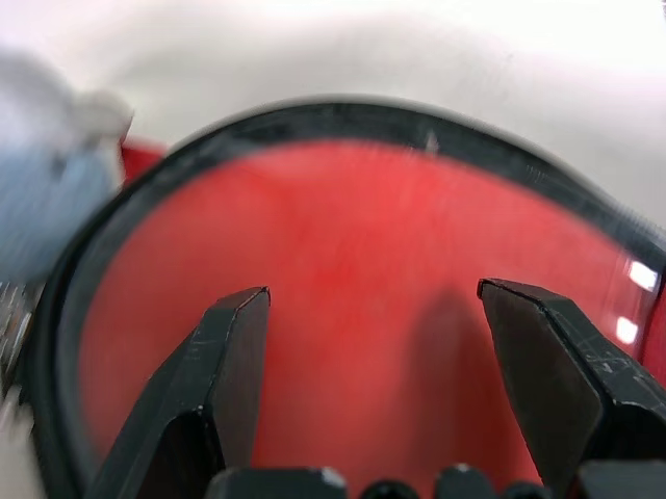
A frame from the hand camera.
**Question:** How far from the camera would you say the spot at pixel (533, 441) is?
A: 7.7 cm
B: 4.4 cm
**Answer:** A: 7.7 cm

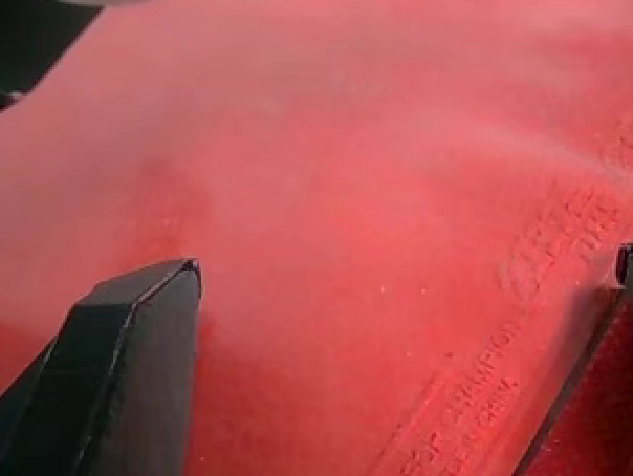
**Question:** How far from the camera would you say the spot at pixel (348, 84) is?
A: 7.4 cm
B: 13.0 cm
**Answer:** B: 13.0 cm

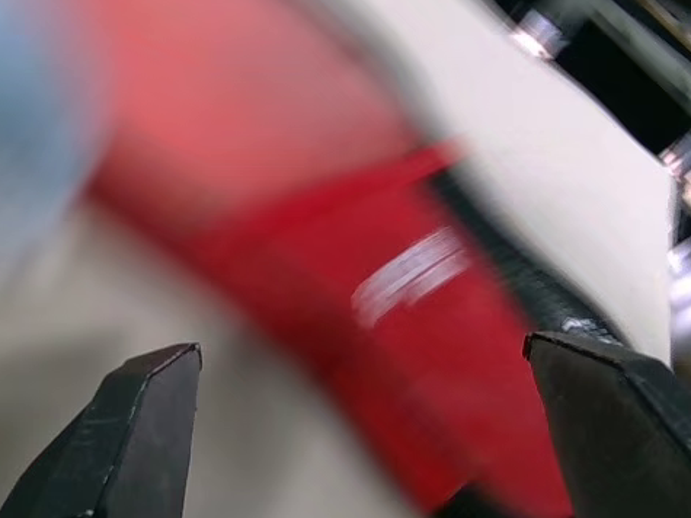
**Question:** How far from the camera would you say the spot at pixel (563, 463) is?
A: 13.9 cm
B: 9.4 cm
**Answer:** B: 9.4 cm

